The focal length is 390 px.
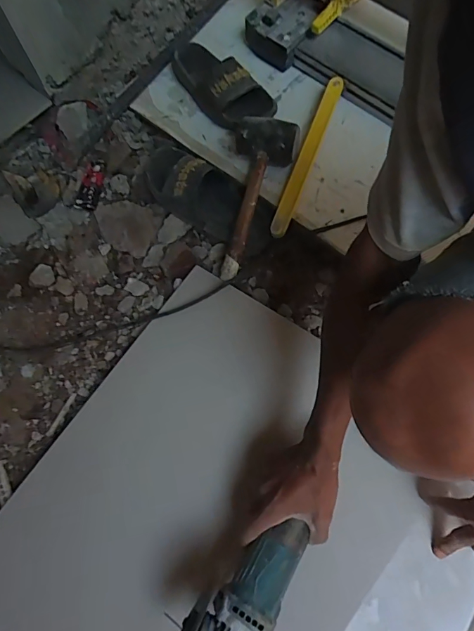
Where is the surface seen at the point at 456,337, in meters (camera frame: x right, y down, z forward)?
(0.127, 0.013, 0.228)

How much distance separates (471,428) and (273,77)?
32.24 inches

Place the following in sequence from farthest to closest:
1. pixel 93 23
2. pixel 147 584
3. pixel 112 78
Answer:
pixel 112 78, pixel 93 23, pixel 147 584

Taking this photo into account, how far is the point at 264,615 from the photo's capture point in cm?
43.0

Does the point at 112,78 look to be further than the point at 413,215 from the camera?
Yes

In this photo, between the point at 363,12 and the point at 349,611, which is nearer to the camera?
the point at 349,611

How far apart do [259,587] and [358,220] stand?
0.556 meters

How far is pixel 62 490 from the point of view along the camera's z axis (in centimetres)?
63.3

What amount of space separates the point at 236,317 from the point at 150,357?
0.539ft

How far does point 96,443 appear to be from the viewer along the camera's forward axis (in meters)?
0.665

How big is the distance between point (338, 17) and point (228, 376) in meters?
0.707

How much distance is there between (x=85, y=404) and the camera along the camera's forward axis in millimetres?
653

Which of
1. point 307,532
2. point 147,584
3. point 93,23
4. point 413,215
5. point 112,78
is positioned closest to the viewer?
point 413,215

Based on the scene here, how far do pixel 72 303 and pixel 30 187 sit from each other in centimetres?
24.6

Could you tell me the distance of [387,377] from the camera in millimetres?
243

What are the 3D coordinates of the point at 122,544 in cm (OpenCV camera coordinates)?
(-18.5, 37.2, 63.9)

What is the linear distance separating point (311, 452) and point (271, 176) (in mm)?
493

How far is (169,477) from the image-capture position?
0.697 meters

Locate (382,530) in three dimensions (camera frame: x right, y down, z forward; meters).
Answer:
(0.198, 0.294, 0.537)

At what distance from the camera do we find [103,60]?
798 mm

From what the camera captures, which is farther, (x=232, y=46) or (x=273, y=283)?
(x=232, y=46)

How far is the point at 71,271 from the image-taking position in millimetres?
729

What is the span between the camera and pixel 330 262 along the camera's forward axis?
2.354 ft
